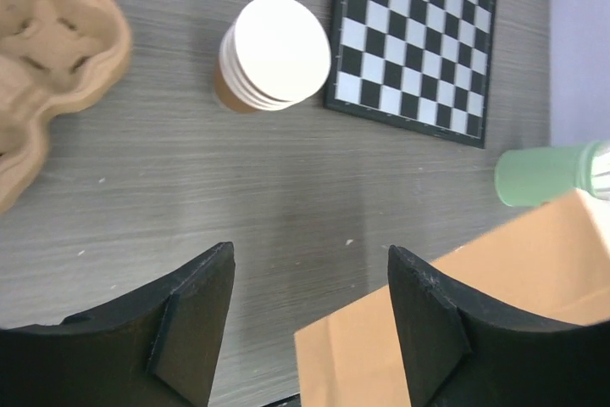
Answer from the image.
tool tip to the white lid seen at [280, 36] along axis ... 227 millimeters
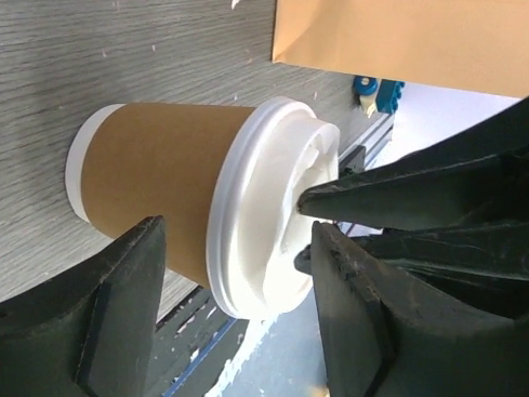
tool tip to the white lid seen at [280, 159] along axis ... 23 millimeters
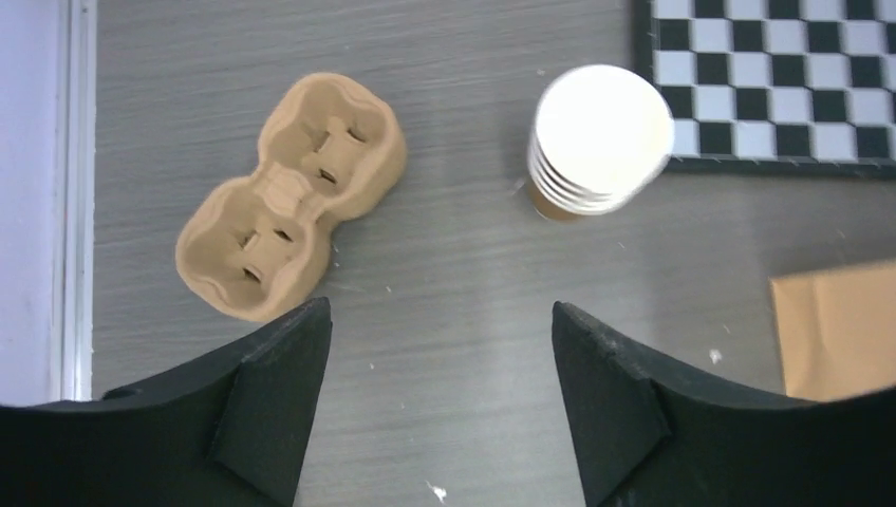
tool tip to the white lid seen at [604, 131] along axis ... 180 millimeters
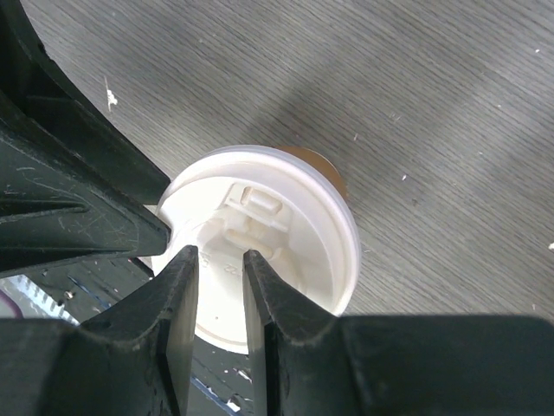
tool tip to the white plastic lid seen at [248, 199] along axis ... 8 millimeters
